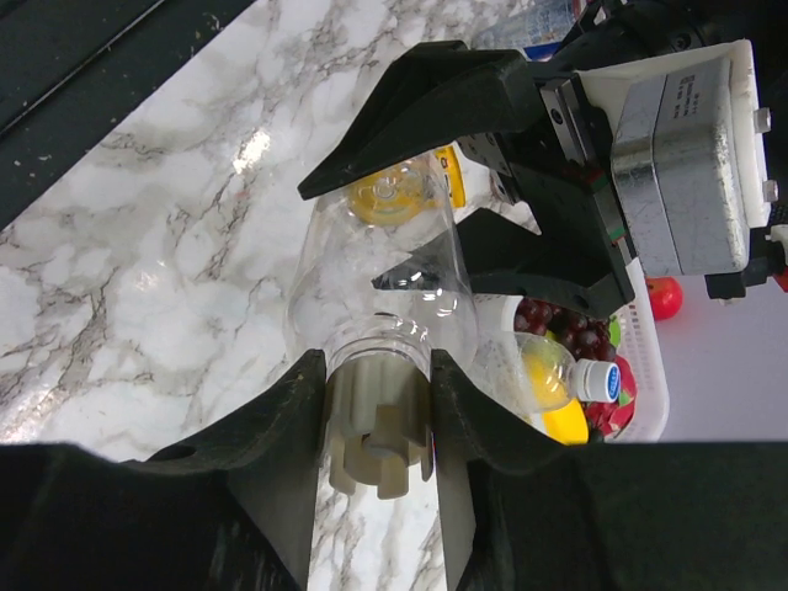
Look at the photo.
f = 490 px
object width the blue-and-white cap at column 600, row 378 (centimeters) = 3.7
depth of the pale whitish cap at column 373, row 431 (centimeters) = 12.2
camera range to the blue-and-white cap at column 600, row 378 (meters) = 0.351
